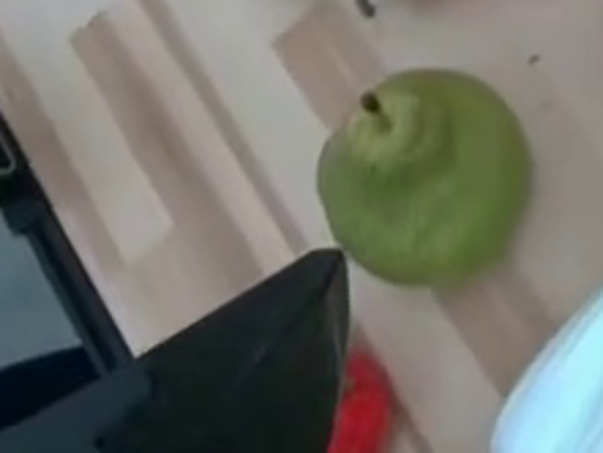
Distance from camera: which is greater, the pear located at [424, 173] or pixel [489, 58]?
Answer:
Pixel [489, 58]
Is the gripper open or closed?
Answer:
I can't tell, because only one dark, pointed part of what looks like the gripper is clearly in view.
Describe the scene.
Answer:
A green pear with a short brown stem sits on a pale, wood-patterned surface. A dark, pointed part that looks like a gripper finger reaches in from the lower left, partly covering something bright red. A whitish, rounded object is cut off at the right edge.
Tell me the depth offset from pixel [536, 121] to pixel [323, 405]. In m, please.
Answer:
-0.244 m
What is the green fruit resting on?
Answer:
A pale wood-patterned surface.
